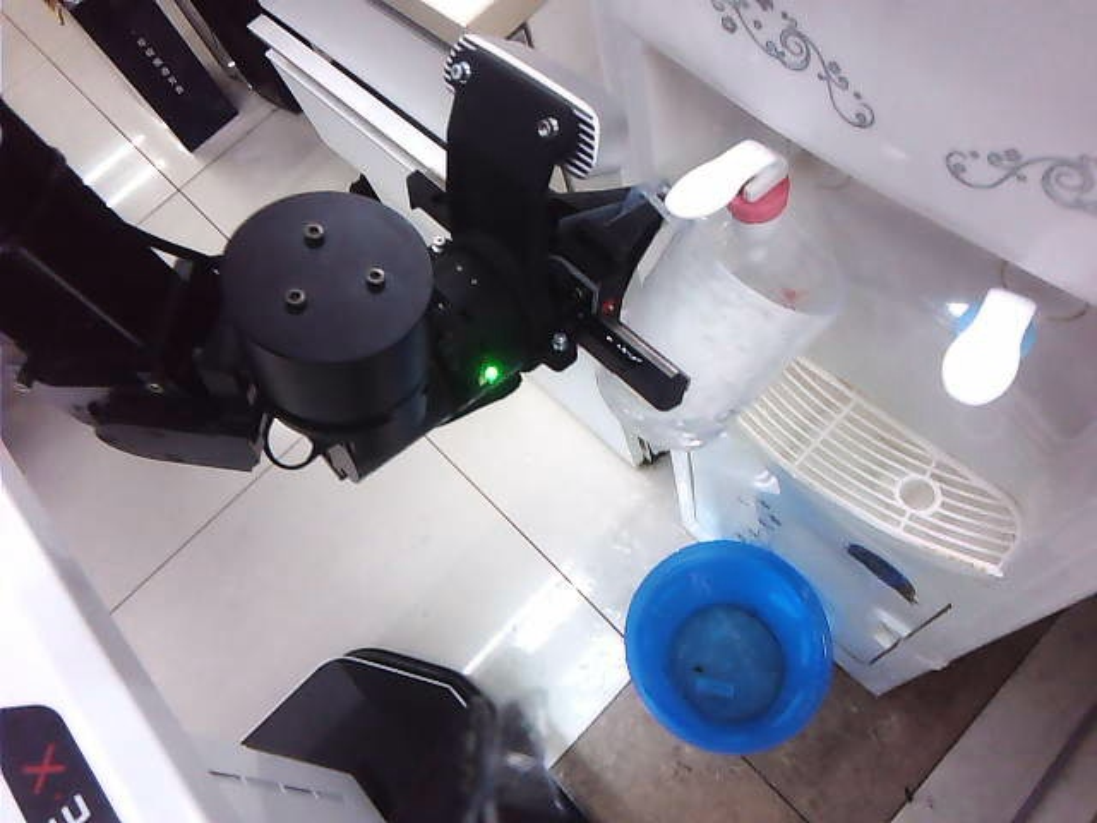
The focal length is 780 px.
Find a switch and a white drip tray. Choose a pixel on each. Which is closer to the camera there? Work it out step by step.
Switch: pixel (729, 177), depth ≈ 28.3 cm
White drip tray: pixel (857, 465), depth ≈ 45.2 cm
Compare the depths: 28.3 < 45.2
Closer: switch
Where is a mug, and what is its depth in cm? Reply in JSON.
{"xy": [729, 316], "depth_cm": 31.5}
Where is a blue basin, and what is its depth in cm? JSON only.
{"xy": [729, 643], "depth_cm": 91.2}
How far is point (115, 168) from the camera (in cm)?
170.5
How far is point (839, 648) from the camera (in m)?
0.883
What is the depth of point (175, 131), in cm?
162.6
